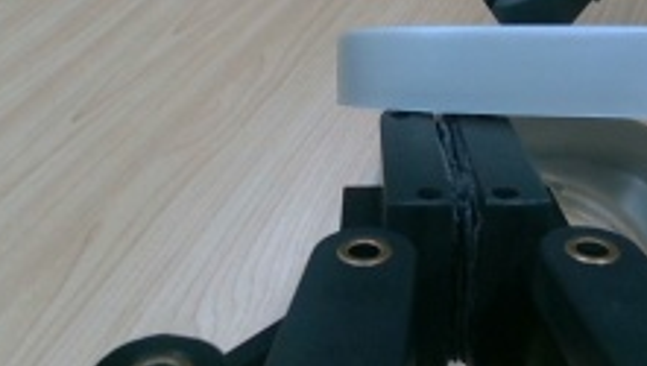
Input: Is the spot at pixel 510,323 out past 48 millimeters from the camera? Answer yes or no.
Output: Yes
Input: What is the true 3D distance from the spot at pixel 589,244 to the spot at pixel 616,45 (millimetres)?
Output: ~29 millimeters
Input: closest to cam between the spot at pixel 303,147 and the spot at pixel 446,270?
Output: The spot at pixel 446,270
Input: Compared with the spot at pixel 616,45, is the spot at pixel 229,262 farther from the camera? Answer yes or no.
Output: Yes
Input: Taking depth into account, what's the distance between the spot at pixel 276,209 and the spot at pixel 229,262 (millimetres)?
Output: ~30 millimeters
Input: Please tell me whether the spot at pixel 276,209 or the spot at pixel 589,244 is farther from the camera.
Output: The spot at pixel 276,209
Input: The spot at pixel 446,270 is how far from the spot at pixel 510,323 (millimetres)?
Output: ~11 millimeters
